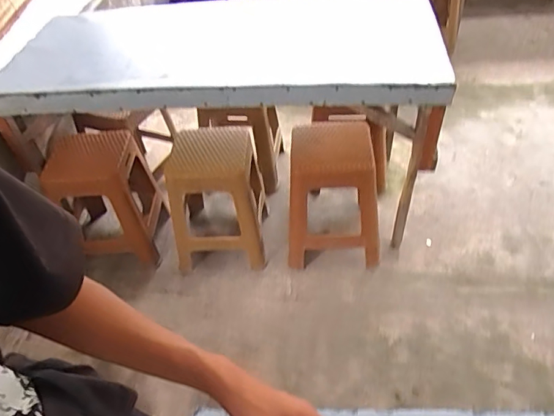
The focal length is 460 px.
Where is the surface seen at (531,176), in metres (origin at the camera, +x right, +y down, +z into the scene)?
(1.222, -0.151, 2.227)

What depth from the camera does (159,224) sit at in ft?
6.82

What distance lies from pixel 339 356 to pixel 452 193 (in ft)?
3.11

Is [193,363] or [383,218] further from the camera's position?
[383,218]

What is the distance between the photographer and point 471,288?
1742 mm

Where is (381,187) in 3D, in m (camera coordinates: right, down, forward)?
(0.488, -0.096, 2.173)

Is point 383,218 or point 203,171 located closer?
point 203,171

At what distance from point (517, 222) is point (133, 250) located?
1.65 m

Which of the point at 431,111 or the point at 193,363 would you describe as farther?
the point at 431,111

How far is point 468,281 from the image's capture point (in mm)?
1756

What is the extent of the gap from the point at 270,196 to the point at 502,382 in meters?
1.24

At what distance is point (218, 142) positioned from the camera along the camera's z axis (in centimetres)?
182.3

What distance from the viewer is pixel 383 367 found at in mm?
1579

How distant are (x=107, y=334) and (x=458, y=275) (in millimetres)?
1577

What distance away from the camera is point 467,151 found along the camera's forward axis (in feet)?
7.70

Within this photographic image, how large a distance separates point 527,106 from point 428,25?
1.16 meters

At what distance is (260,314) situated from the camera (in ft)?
5.78

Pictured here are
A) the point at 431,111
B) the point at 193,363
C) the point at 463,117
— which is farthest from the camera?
the point at 463,117

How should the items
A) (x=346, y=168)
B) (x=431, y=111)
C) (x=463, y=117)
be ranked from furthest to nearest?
(x=463, y=117)
(x=346, y=168)
(x=431, y=111)

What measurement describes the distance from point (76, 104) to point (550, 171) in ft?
6.92

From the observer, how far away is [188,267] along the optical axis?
1.90 m

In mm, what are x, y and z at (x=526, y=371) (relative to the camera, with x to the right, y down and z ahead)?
(799, 523, 1484)

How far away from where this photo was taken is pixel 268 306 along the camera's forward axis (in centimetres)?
177.6
